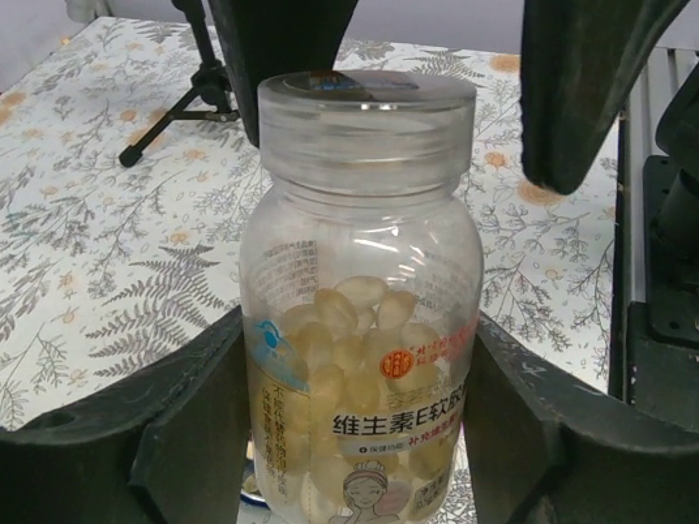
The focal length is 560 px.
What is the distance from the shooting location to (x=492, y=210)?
48.3 cm

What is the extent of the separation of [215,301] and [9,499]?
401 mm

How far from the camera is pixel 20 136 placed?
0.621 m

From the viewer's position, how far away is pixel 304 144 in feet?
0.295

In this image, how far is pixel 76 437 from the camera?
0.062m

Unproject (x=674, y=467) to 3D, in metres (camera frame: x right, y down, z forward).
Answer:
(0.026, 0.017, 0.045)

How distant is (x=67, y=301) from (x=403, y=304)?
0.432 meters

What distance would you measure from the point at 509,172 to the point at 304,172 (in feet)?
1.488

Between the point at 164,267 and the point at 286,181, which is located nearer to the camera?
the point at 286,181

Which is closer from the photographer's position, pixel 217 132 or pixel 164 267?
pixel 164 267

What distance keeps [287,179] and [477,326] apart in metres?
0.057

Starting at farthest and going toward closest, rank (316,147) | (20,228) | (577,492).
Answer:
(20,228) > (316,147) > (577,492)

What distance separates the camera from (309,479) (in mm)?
117

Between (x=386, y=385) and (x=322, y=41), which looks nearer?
(x=386, y=385)

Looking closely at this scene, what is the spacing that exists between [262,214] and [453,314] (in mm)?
40

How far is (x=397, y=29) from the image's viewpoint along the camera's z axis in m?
0.711

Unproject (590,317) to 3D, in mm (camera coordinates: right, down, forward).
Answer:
(176, 40, 404)

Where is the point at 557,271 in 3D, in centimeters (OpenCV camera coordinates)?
(16.3, 0.8, 43.4)

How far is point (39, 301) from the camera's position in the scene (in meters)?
0.460

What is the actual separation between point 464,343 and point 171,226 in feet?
1.438

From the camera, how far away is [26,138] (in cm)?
61.8

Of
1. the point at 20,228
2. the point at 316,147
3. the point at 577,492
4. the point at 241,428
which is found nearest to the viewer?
the point at 577,492

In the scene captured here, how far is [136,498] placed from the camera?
69 mm
